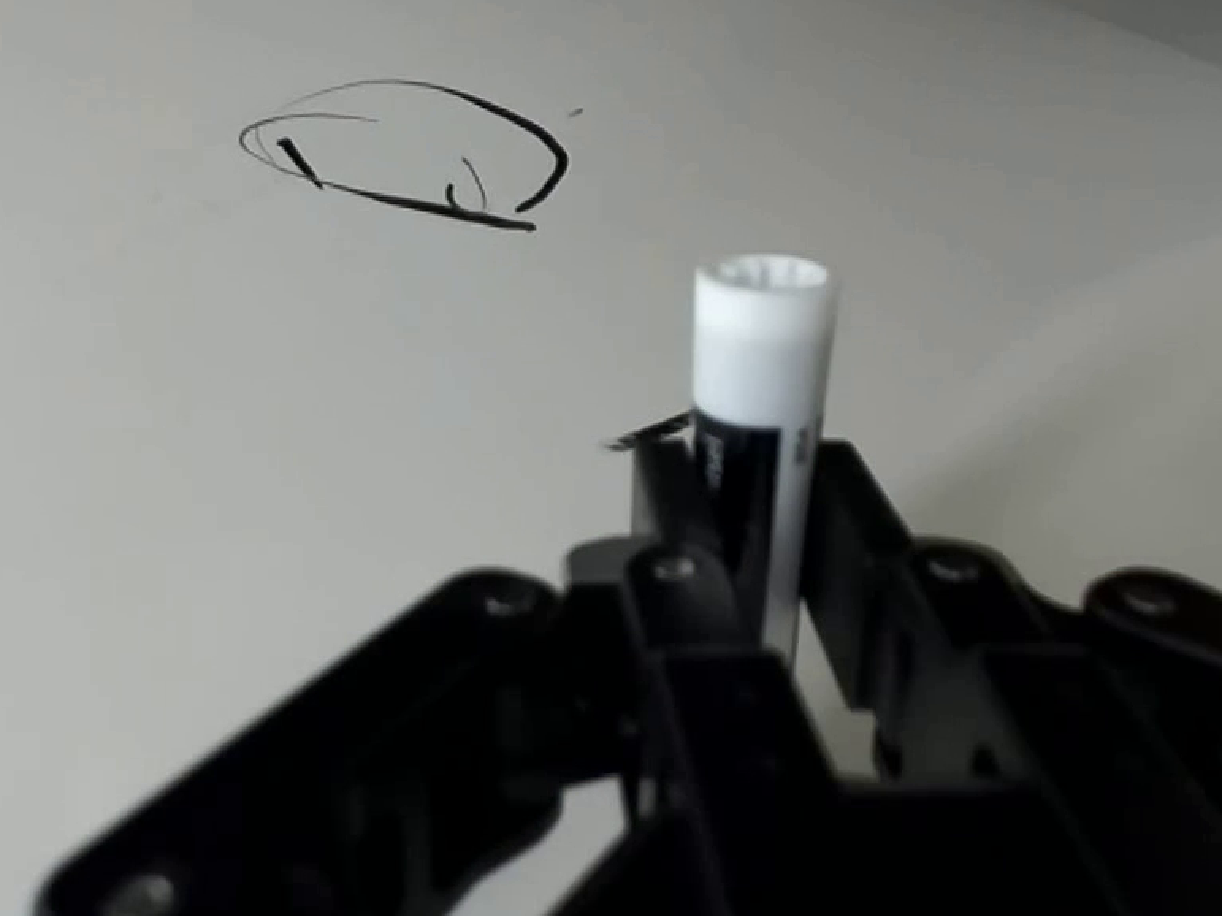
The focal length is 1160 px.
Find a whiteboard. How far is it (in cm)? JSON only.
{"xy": [32, 408], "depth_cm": 26.4}
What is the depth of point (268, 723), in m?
0.101
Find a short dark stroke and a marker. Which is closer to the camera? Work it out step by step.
Short dark stroke: pixel (439, 205), depth: about 34.1 cm
Marker: pixel (764, 312), depth: about 14.4 cm
Comparison: 14.4 < 34.1
Closer: marker
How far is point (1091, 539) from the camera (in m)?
0.270
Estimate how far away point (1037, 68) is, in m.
0.462
